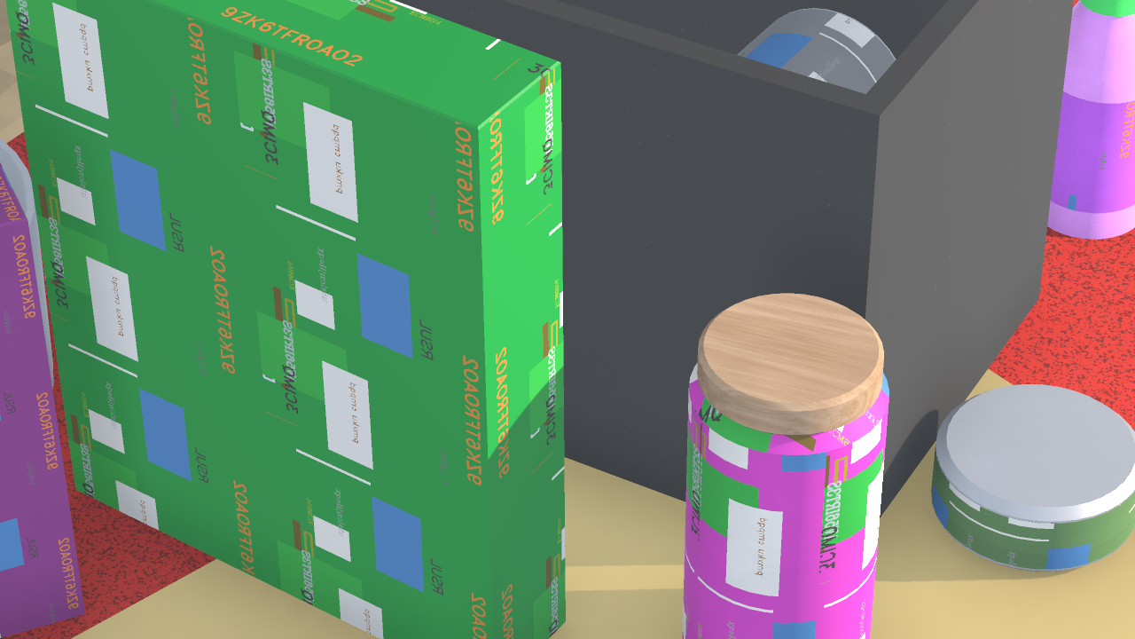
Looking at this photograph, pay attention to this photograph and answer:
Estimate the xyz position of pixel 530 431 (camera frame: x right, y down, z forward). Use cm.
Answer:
(-1.4, 4.1, 111.1)

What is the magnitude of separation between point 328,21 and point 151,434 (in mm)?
231

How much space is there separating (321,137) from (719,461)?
0.611 feet

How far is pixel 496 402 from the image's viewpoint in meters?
1.079

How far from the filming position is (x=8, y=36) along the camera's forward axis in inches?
115.77

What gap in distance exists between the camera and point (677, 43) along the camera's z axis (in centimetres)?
112.5

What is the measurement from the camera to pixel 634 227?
118.0 centimetres

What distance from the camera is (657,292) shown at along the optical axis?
1.194m

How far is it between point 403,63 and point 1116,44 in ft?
1.413

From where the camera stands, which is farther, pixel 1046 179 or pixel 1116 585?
pixel 1046 179

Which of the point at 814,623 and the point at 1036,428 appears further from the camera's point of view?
the point at 1036,428

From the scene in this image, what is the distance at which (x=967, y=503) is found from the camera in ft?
3.970

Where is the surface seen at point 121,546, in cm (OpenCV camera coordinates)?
(-18.3, 9.3, 123.4)

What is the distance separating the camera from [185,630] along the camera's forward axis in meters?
1.195

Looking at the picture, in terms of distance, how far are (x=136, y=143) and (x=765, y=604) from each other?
289 millimetres

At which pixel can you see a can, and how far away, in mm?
(1036,477), 1211 mm

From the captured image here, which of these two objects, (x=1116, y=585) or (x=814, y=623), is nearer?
(x=814, y=623)

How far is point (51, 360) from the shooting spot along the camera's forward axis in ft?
4.319
